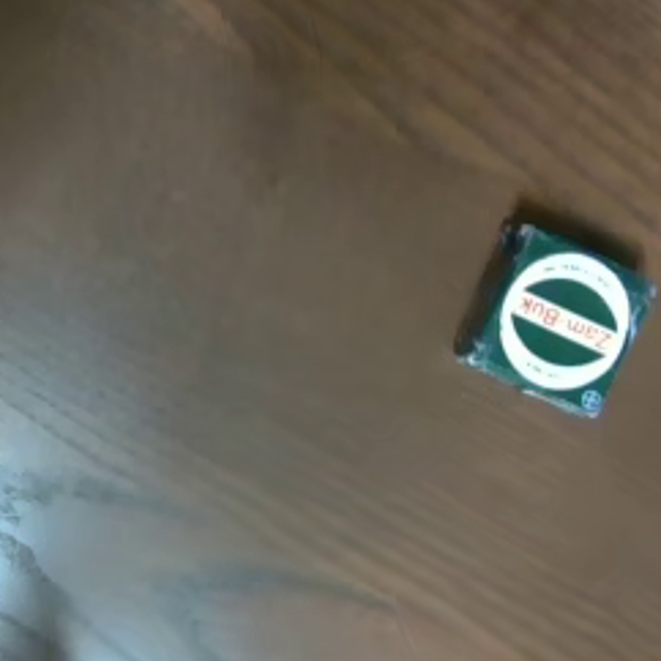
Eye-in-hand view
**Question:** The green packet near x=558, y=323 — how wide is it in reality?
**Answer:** 6.3 cm

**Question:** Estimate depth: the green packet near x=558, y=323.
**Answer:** 36.3 cm

